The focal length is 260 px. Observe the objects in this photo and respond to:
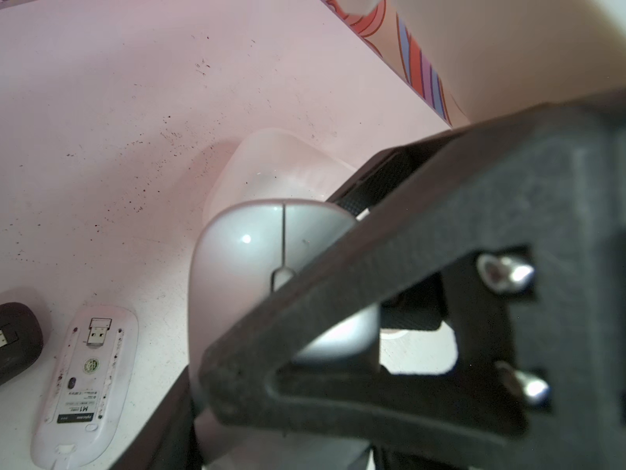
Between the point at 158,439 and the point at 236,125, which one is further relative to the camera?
the point at 236,125

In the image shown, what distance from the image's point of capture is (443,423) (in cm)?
5.2

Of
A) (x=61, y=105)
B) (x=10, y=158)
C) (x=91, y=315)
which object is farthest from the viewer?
(x=61, y=105)

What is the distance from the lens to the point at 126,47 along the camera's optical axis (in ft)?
1.12

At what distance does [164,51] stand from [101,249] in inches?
11.06

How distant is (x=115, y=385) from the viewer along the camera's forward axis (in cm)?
21.2

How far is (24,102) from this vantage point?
0.28 meters

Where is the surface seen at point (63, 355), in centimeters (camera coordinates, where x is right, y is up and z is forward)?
(-20.5, -9.2, 20.4)

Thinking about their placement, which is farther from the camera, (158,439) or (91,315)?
(91,315)

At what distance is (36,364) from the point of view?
0.702 feet

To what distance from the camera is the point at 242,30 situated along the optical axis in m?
0.42

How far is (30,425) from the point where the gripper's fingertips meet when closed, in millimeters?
266

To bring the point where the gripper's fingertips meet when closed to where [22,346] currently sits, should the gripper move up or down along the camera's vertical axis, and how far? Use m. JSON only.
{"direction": "down", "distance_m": 0.035}

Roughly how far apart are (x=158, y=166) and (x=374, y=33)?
527mm

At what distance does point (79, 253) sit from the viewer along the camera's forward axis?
249 millimetres

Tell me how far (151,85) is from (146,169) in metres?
0.12

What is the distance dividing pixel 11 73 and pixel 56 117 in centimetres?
7.3

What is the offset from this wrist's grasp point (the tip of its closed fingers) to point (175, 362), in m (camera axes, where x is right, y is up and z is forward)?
(-0.129, -0.067, 0.154)

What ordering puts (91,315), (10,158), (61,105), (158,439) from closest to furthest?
1. (158,439)
2. (91,315)
3. (10,158)
4. (61,105)

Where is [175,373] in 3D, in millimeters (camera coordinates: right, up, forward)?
(-133, -125, 247)

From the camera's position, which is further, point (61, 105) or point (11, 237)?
point (61, 105)

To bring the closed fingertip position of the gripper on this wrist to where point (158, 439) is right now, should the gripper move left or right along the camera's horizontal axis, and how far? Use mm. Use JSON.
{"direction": "left", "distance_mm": 30}

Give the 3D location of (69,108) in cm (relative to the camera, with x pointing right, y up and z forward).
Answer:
(-28.8, 13.9, 29.0)

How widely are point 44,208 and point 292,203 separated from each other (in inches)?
12.57

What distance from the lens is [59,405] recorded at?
194mm

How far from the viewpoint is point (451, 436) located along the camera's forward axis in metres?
0.05
